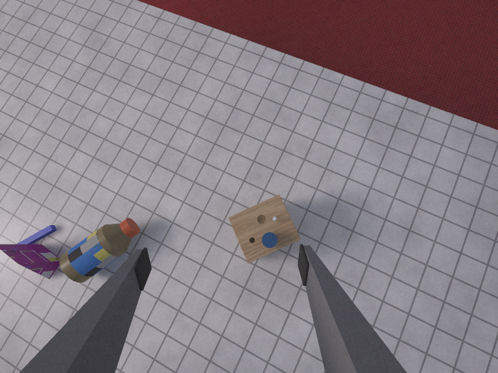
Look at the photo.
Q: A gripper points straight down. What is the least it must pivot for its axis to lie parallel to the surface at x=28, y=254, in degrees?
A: 0 degrees
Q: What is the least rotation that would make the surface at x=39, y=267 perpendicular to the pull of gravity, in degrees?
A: 90 degrees
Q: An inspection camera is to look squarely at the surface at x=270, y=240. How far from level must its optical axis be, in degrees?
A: 90 degrees
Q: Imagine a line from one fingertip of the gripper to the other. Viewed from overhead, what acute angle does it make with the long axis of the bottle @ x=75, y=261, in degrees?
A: 35 degrees
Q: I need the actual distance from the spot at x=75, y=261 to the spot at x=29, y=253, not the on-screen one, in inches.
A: 3 in
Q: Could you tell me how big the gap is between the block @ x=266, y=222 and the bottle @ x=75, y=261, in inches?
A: 6 in
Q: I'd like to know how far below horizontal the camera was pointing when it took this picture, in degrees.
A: 77 degrees
